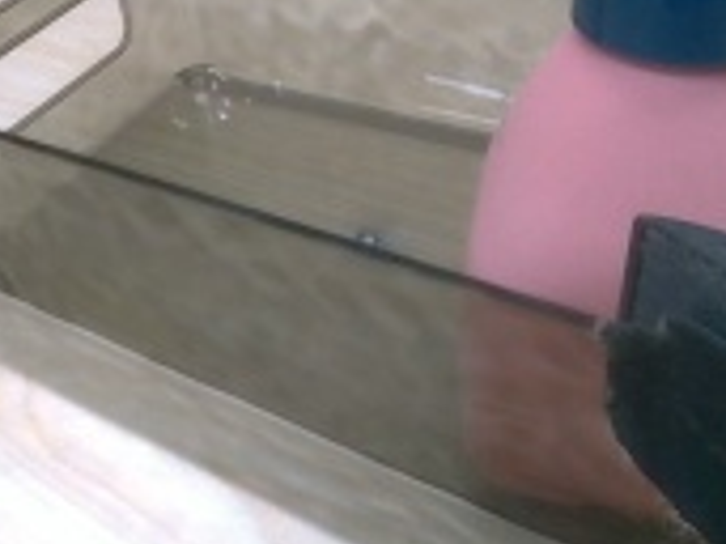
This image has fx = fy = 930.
Tell me how far into the scene the surface at (723, 312) sits, measured from the camera. (in centimetres) Reply in plain English.
It's roughly 8.9 cm from the lens.

Depth estimate for the tray at (133, 201), please. (in centimetres) Reply in plain English. If something is missing from the image, reply None.
It's about 22.3 cm away.

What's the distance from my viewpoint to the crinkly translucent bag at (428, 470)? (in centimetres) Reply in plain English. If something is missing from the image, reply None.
None

What's the range from the camera to the bottle at (651, 138)? (in centimetres) Reply in plain English. If something is missing from the image, reply None.
About 16.8 cm.

